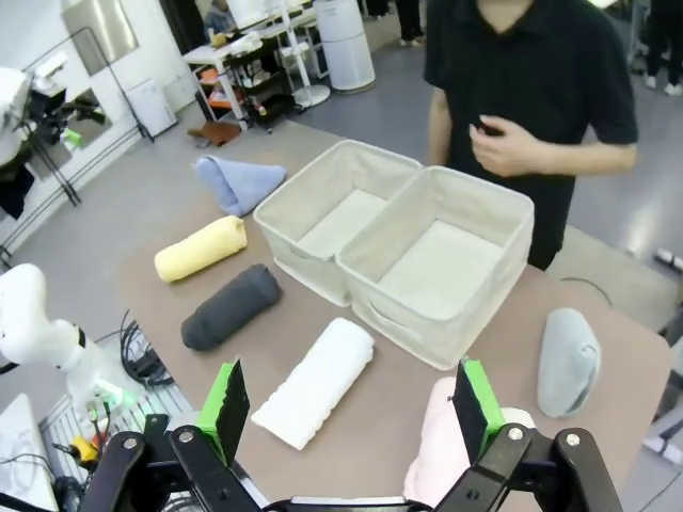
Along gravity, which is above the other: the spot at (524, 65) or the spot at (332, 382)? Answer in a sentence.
The spot at (524, 65) is higher.
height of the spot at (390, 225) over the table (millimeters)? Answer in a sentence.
It's 99 mm up.
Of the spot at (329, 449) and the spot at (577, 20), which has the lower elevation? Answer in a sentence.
It's the spot at (329, 449).
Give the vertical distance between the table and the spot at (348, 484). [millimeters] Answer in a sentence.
It's 0 mm up.
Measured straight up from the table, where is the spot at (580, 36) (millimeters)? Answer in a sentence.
Its height is 384 mm.
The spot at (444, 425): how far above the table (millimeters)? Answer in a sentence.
Its height is 71 mm.
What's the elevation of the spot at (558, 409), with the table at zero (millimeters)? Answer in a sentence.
It's 24 mm up.
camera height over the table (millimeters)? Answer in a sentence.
The camera is at 576 mm.
